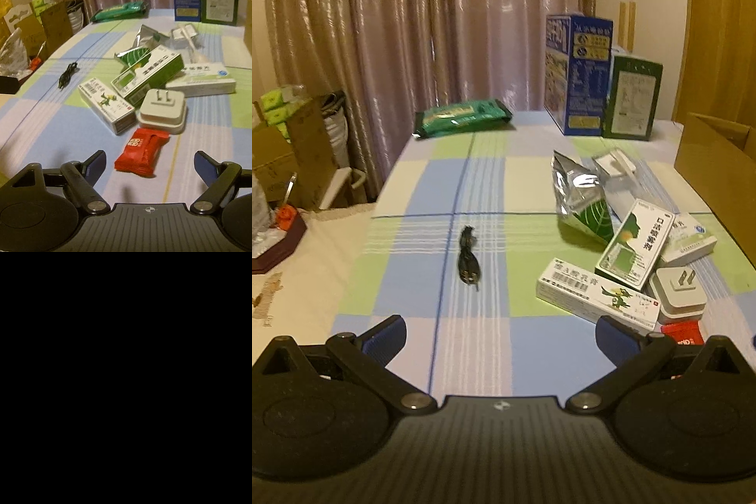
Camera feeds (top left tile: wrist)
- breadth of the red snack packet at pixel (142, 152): 3.9 cm
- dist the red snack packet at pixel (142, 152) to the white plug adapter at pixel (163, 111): 6.4 cm
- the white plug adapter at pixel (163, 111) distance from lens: 23.8 cm
